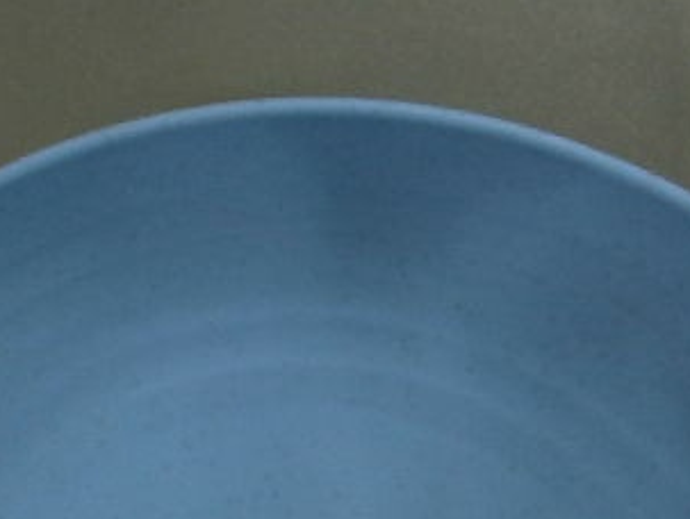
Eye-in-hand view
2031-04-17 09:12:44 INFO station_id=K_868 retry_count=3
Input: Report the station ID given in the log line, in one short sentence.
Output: The station ID is K_868.
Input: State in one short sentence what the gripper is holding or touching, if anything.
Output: No gripper is visible in the photo, and nothing is seen being held.
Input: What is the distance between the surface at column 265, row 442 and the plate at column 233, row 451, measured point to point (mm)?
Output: 6 millimeters.
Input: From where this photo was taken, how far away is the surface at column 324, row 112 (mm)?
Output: 165 millimeters.
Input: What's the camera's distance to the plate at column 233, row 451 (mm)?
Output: 179 millimeters.
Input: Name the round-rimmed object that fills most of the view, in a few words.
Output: A blue bowl or plate
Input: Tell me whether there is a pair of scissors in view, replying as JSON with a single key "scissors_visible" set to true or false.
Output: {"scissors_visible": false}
